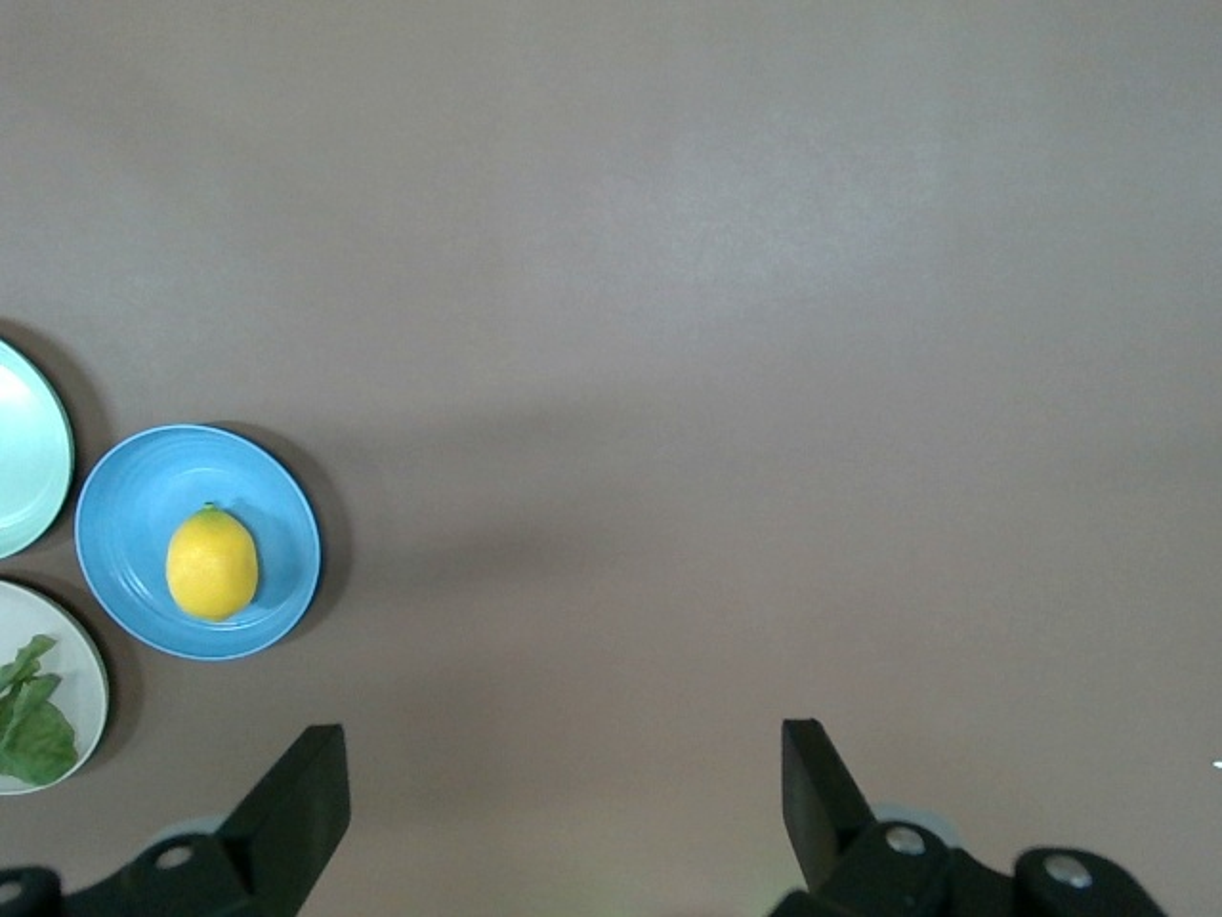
**Question:** In a largest-first ranking, would it be wrong to place the blue plate seen at <136, 493> ahead of the yellow-orange lemon?
**Answer:** No

**Question:** If each had a box made to fit it snugly and you swapped their boxes, which would rattle around loosely, the blue plate seen at <136, 493> or the yellow-orange lemon?
**Answer:** The yellow-orange lemon

**Question:** If this photo were rotated a quarter turn anticlockwise, which part would the yellow-orange lemon end up in, top or bottom?
**Answer:** Bottom

**Question:** For someone behind the camera facing the same way, is the yellow-orange lemon on their right-hand side?
**Answer:** No

